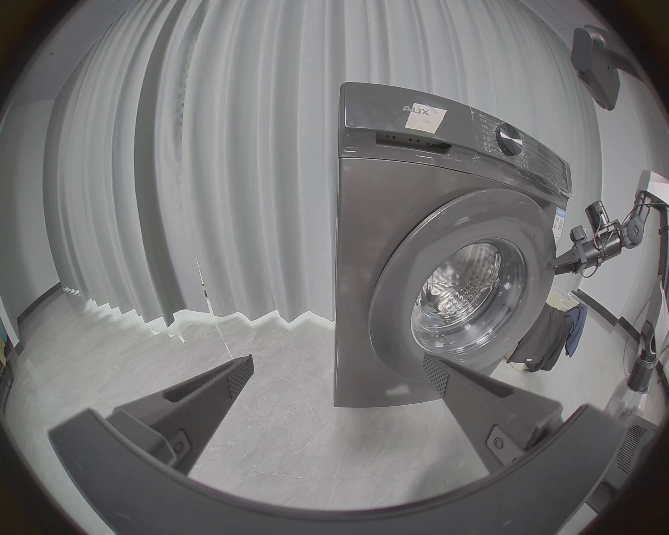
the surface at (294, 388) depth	0.603 m
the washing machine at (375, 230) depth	0.283 m
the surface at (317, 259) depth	0.811 m
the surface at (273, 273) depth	0.838 m
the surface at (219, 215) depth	0.740 m
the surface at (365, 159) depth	0.237 m
